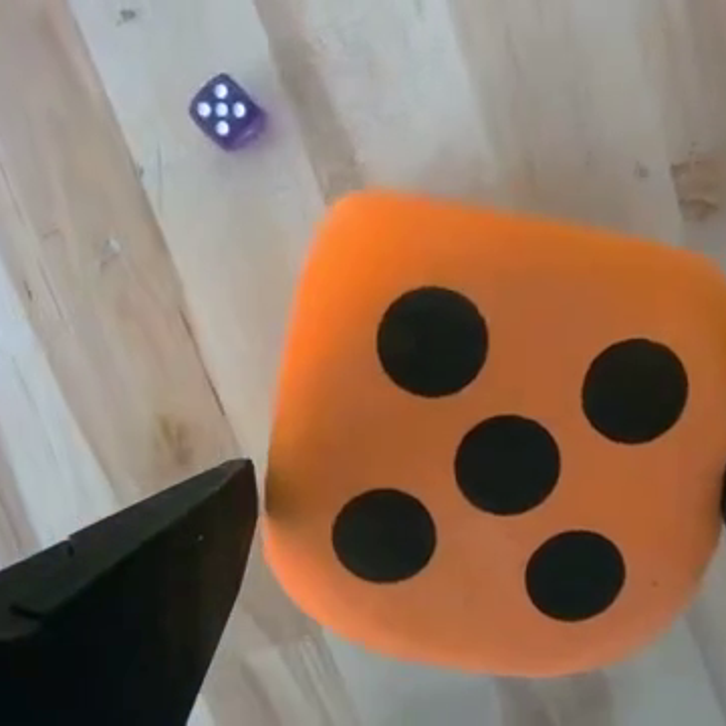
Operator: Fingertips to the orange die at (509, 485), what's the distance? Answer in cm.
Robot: 1.1
